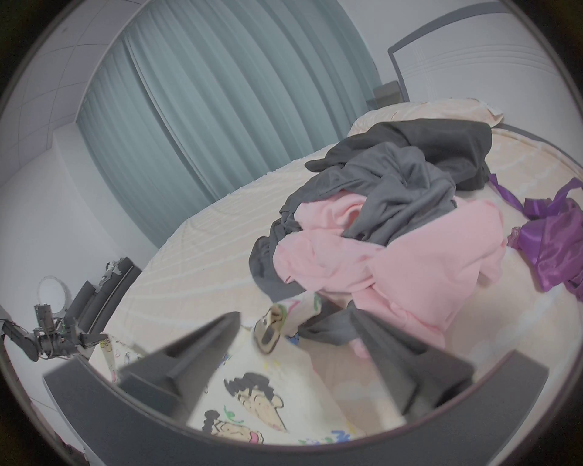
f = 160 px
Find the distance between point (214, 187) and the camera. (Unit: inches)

around 54.5 in

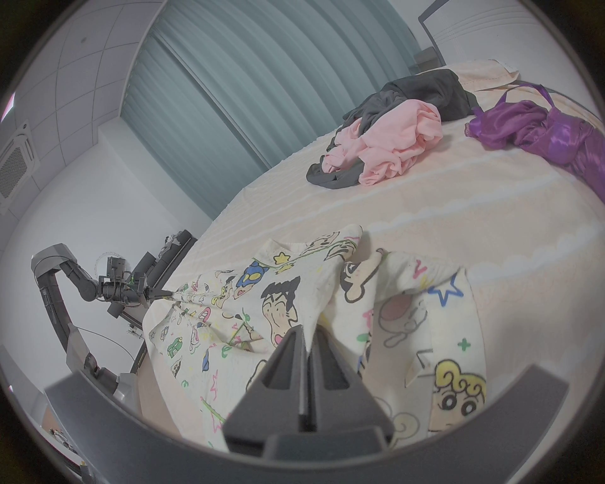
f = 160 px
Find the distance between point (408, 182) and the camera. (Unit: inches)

around 7.5 in

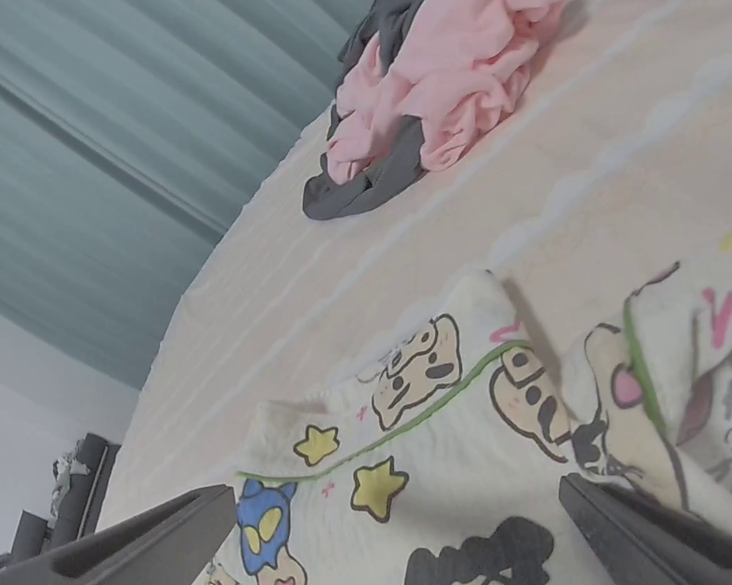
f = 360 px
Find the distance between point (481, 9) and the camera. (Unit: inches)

around 7.6 in

